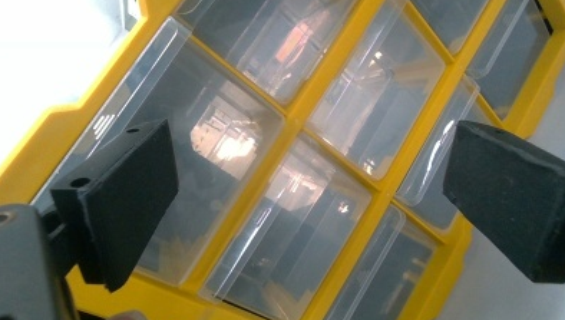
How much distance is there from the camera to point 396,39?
8.73 inches

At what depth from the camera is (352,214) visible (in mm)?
226

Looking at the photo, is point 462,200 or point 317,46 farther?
point 317,46

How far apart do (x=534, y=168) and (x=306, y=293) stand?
0.182 m

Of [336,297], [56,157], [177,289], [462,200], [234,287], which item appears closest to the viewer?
[462,200]

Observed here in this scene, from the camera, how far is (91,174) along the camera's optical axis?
69 millimetres

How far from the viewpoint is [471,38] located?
249mm

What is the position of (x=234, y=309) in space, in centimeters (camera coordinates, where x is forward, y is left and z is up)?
(19.4, 3.0, -9.3)

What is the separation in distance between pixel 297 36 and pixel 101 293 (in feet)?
0.583

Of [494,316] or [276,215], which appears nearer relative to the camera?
[276,215]

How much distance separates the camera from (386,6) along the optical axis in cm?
21.0

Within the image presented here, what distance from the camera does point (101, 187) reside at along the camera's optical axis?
66 millimetres

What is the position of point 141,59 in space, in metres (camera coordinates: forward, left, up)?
(0.148, 0.066, 0.047)

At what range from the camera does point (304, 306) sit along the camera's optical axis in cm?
21.9

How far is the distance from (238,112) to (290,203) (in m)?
0.067

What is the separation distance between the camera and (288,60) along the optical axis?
0.194 meters

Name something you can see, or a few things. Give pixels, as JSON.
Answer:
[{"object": "clear drawers", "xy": [294, 227]}]

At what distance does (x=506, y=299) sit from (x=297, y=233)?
6.84 inches
